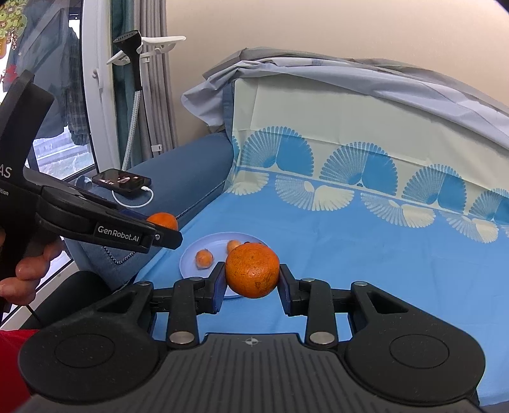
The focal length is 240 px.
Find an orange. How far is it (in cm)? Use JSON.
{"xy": [251, 267], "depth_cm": 12.8}
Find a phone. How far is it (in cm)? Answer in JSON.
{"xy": [122, 182], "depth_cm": 49.2}
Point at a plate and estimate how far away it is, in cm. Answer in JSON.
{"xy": [214, 243], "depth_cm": 56.2}
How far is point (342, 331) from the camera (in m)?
0.348
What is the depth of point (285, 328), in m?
0.369
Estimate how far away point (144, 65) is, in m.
0.778
